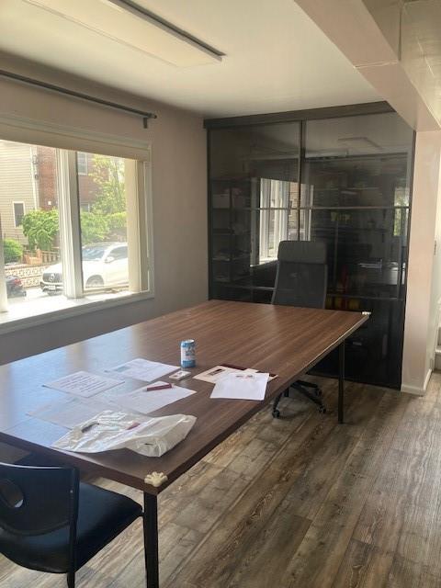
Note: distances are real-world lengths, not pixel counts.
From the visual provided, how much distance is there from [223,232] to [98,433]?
344 cm

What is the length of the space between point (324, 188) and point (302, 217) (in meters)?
0.31

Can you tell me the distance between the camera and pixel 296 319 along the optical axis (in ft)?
10.5

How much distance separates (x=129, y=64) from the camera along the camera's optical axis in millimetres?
2877

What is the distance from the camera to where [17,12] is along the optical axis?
2129 mm

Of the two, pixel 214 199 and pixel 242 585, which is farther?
pixel 214 199

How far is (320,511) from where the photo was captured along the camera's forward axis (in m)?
2.42

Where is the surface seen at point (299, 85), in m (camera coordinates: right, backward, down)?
(0.54, -3.35, -1.44)

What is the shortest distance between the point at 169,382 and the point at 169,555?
0.78 m

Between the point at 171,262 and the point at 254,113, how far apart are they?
1.53m

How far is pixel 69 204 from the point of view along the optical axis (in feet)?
11.0

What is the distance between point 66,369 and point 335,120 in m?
3.07

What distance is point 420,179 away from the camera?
3676 mm

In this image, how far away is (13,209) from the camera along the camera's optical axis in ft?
9.74

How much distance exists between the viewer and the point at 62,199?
3.31 m

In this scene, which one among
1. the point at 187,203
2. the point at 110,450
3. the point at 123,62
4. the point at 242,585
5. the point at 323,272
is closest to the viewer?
the point at 110,450

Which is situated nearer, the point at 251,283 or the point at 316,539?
the point at 316,539

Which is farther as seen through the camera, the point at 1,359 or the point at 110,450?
the point at 1,359

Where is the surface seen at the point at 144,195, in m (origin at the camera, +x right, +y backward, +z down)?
(-0.62, -3.93, -0.80)

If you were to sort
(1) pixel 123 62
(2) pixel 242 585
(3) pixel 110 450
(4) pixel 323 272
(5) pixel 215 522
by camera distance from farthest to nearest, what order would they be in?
(4) pixel 323 272
(1) pixel 123 62
(5) pixel 215 522
(2) pixel 242 585
(3) pixel 110 450

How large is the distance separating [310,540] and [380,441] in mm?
1149

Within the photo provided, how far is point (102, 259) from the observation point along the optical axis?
146 inches

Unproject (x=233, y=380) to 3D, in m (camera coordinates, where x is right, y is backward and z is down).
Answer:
(0.06, -2.03, 0.37)
